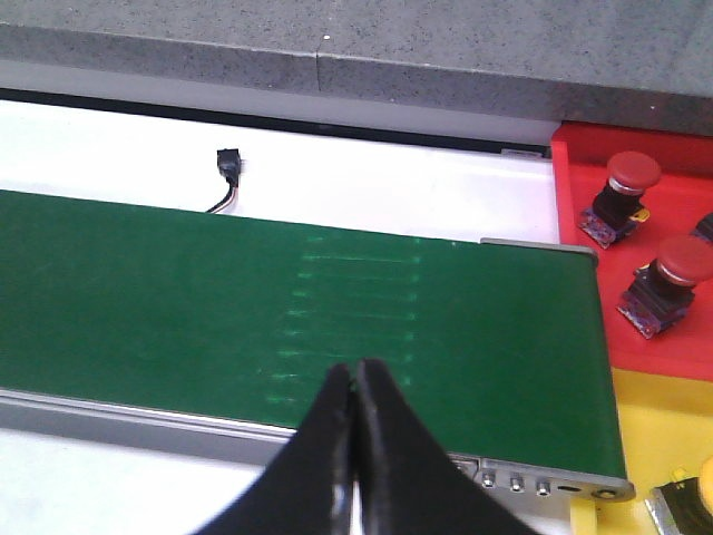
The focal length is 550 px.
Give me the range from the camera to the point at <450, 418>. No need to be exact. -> The camera is 12 inches from the point at <450, 418>.
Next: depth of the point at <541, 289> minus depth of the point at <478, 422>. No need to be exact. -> Roughly 2 inches farther from the camera.
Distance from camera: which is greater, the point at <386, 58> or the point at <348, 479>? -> That's the point at <386, 58>.
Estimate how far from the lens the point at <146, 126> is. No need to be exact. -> I'd estimate 22 inches.
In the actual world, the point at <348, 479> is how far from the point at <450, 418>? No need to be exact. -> 10 inches or so.
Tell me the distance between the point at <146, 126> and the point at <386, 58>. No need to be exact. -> roughly 10 inches
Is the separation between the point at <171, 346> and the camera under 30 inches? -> yes
